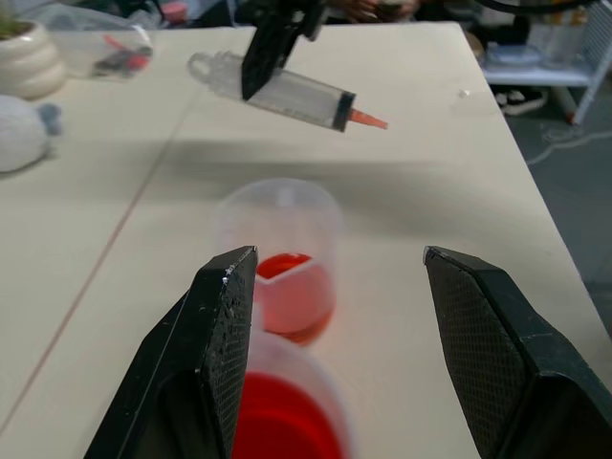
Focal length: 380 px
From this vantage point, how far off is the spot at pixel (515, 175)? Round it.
14 inches
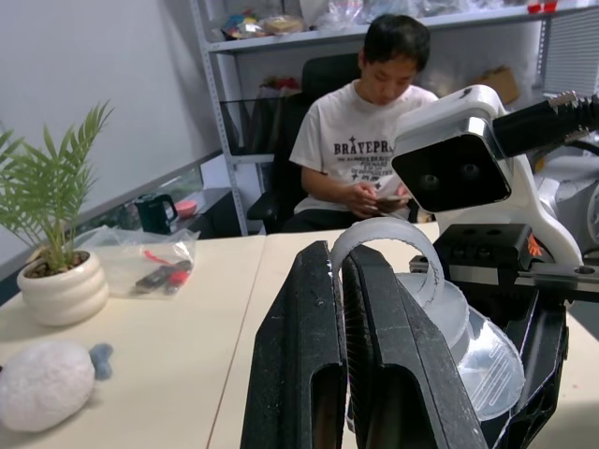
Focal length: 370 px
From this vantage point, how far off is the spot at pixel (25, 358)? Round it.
13 inches
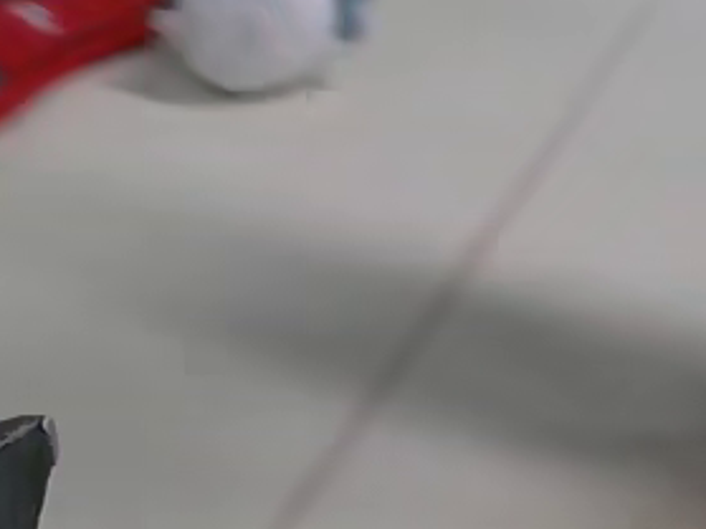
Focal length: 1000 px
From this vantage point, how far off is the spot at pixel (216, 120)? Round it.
20 inches
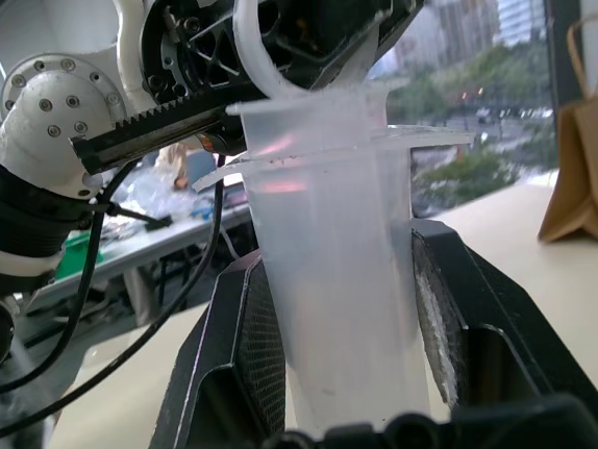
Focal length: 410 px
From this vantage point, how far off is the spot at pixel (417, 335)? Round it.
4 inches
